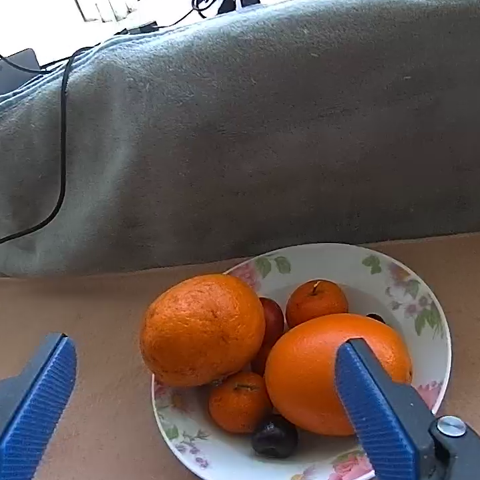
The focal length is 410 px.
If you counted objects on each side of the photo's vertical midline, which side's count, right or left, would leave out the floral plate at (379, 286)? left
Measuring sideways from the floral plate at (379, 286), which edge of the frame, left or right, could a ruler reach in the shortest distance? right
